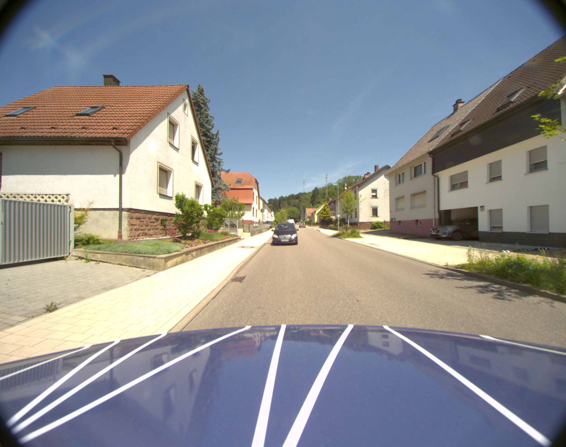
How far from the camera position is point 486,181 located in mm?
11841

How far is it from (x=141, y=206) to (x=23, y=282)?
4.50 metres

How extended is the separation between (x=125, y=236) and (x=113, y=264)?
7.98 ft

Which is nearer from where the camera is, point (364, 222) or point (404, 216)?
point (404, 216)

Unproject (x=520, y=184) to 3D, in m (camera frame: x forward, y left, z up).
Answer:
(10.12, -12.04, 2.08)

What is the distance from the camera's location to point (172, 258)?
6365 millimetres

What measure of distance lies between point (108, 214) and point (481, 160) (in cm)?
1953

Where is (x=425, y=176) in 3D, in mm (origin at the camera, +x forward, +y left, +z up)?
(17082, -12130, 4187)

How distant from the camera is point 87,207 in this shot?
631cm

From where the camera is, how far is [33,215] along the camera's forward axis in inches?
188

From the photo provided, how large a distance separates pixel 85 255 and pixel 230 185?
2523cm

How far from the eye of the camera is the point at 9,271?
14.9 ft

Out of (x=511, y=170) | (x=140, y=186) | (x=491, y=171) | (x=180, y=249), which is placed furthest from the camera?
(x=491, y=171)

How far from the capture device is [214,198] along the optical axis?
24047 mm

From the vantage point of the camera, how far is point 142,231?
8338 millimetres

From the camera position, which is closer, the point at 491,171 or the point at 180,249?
the point at 180,249

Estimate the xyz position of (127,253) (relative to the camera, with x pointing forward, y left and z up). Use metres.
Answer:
(5.79, 4.55, -0.81)

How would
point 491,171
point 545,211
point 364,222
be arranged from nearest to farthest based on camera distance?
point 545,211 < point 491,171 < point 364,222

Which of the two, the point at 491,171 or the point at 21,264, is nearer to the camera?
the point at 21,264

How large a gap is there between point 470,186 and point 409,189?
6.57 m

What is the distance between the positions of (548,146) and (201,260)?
16.2m

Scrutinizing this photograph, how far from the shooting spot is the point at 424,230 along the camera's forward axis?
17311mm

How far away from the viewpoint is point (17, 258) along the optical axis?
4.50m
